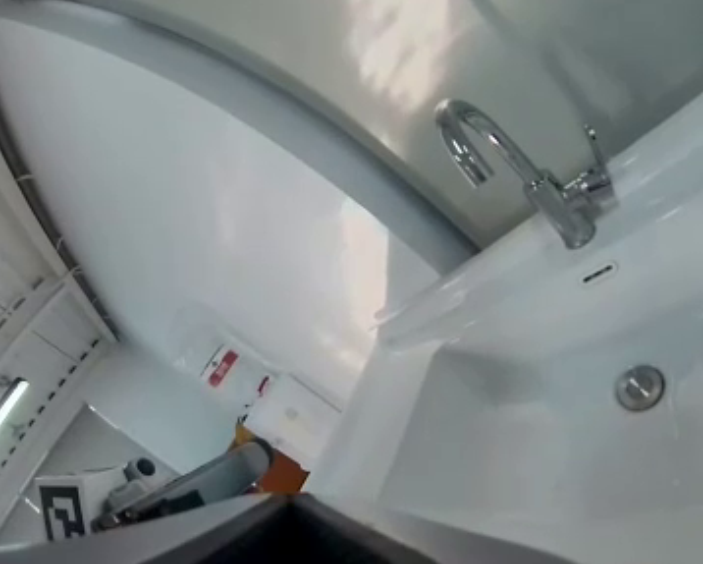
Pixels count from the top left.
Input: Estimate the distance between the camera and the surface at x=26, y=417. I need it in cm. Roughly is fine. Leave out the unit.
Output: 223
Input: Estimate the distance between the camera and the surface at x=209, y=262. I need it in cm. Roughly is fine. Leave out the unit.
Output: 100
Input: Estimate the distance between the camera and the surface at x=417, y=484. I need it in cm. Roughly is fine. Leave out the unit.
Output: 38
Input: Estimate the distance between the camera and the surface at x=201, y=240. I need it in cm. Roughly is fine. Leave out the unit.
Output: 92
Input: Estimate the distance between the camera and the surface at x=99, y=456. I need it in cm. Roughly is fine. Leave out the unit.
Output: 269
